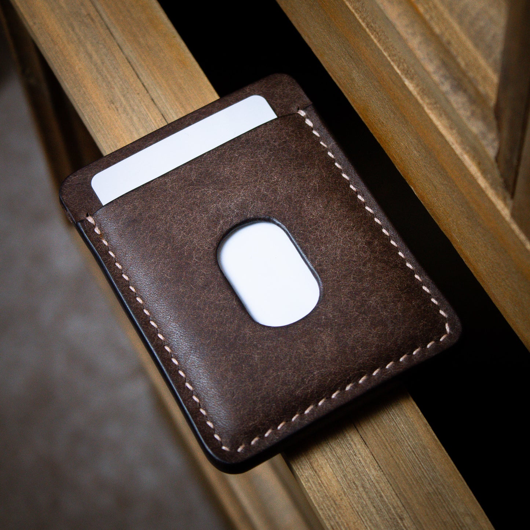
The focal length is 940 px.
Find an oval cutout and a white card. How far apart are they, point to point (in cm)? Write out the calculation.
Oval cutout: pixel (268, 274), depth ≈ 24.4 cm
White card: pixel (181, 147), depth ≈ 25.4 cm
Gap in the image plane ≈ 4.1 cm
Depth gap = 25.4 − 24.4 = 1.0 cm
Distance = √(gap in the image plane² + depth gap²) = √(4.1² + 1.0²) = 4.2 cm
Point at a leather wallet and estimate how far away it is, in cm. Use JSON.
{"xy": [212, 320], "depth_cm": 23.4}
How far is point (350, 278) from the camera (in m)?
0.237
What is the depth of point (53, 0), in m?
0.288
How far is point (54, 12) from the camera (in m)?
0.287
